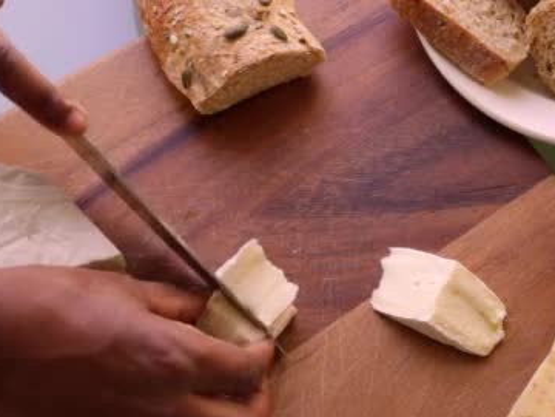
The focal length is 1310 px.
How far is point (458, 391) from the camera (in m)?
0.616
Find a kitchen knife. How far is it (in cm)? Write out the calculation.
Position in the image: (161, 227)
Edge pixels: (70, 136), (284, 354)
Apparent size = √((284 - 70)² + (354 - 136)²) = 305 px
Actual size ≈ 14.2 cm
Distance = focal length · actual size / apparent size = 1310 · 14.2 / 305 = 61.0 cm
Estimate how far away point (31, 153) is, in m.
0.647
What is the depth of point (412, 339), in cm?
62.4
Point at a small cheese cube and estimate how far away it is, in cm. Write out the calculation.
Position in the image: (440, 300)
Edge pixels: (381, 264), (503, 334)
Apparent size = √((503 - 381)² + (334 - 264)²) = 141 px
Actual size ≈ 6.7 cm
Distance = focal length · actual size / apparent size = 1310 · 6.7 / 141 = 62.2 cm
